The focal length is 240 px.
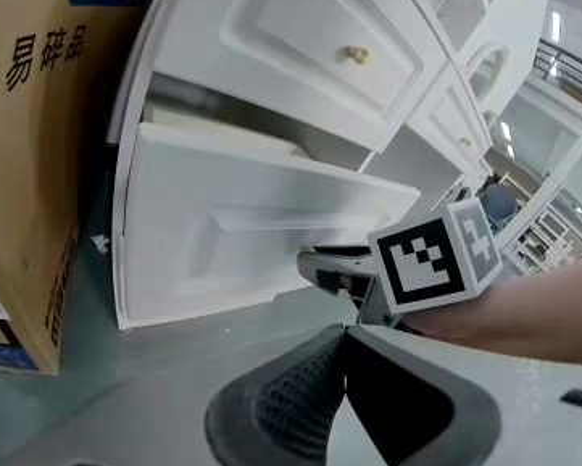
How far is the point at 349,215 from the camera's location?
0.941 ft

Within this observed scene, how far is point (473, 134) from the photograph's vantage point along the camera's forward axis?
0.54 metres

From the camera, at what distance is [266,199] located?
203 millimetres

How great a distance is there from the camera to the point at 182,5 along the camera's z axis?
15.0 cm

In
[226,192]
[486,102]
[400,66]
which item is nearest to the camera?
[226,192]

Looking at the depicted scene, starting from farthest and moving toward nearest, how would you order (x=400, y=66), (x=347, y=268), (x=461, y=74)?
(x=461, y=74) → (x=400, y=66) → (x=347, y=268)

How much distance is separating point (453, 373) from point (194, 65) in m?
0.28

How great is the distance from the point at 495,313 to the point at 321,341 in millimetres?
139

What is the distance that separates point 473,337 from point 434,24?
16.04 inches

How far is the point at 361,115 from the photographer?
329 millimetres

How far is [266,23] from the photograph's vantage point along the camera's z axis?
188mm

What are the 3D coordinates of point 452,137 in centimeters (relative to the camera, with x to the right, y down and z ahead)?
(40.5, -24.1, 50.2)

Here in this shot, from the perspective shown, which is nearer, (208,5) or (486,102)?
(208,5)

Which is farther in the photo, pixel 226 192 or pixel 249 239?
pixel 249 239

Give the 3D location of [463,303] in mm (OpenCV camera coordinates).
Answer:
(123, 55, 148)

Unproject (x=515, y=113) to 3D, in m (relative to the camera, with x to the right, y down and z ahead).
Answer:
(4.004, -2.141, 2.931)

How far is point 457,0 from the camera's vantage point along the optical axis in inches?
24.38

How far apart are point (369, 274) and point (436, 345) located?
112mm

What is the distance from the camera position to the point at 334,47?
0.23m

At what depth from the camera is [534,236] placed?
118.68 inches

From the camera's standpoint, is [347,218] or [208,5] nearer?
[208,5]

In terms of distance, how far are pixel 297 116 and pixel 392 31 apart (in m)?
0.17

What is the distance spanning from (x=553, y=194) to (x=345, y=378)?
14.619 feet
